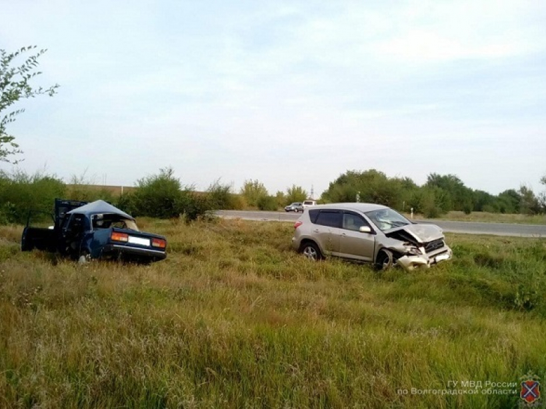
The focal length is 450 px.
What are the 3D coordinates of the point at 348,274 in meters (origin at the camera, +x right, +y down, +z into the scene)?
(1.77, 1.66, 10.55)

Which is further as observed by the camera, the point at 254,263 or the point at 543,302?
the point at 254,263

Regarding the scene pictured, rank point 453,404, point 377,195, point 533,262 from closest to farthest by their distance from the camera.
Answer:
point 453,404
point 533,262
point 377,195

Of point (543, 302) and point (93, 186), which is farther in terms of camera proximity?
point (93, 186)

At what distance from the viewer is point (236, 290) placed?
775 cm

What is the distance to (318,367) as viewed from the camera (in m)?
4.03

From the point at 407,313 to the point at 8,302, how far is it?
215 inches

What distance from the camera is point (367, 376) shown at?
3861 mm

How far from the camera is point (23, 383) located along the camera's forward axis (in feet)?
12.2

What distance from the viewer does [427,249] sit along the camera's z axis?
10.8m

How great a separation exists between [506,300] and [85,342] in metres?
6.90

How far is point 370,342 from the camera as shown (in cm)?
445

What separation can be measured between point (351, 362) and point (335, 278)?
612 cm

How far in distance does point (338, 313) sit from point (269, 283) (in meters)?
2.82

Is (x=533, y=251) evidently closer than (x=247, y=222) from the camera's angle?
Yes

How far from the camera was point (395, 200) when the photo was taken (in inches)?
1894

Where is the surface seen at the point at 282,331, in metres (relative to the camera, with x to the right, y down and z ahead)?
(0.10, 1.32, 4.65)

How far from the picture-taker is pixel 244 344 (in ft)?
14.3

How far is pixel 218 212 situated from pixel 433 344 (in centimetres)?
2392

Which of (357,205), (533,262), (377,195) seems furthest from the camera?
(377,195)

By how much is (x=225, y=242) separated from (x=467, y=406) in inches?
504

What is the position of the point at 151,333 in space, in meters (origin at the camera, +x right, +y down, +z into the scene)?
(-1.26, 1.34, 4.68)

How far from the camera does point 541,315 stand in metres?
6.92
